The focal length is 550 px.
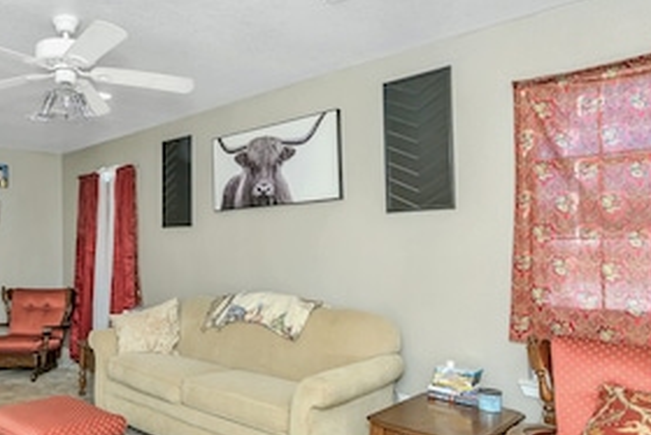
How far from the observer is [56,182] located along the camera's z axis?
6.02m

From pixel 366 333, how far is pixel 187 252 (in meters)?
2.02

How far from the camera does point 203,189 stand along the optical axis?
4.62m

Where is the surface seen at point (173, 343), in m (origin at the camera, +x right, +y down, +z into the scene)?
(-1.22, 0.99, 4.07)

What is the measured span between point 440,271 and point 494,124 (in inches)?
33.1

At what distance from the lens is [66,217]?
5953 mm

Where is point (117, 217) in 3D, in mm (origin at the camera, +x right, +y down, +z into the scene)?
(-2123, 4, 5189)

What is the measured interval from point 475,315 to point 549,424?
0.71 meters

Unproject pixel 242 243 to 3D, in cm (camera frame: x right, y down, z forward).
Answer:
(-71, 22, 434)

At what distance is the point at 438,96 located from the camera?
345 centimetres

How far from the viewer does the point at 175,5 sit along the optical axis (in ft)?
8.78

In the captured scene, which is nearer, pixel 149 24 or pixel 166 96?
pixel 149 24

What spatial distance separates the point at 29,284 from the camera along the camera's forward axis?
5.69 meters

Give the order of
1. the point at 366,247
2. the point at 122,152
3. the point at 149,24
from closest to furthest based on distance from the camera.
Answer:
the point at 149,24 < the point at 366,247 < the point at 122,152

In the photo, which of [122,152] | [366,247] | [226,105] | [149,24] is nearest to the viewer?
[149,24]

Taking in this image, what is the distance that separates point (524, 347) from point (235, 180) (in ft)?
7.72

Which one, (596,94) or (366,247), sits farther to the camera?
(366,247)

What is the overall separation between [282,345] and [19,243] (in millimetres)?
3792

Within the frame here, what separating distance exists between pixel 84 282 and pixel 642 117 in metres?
4.82

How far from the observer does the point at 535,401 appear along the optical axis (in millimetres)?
3077

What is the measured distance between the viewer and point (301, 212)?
13.2ft

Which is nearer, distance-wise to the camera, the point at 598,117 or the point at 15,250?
the point at 598,117

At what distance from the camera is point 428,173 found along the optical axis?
3448 mm
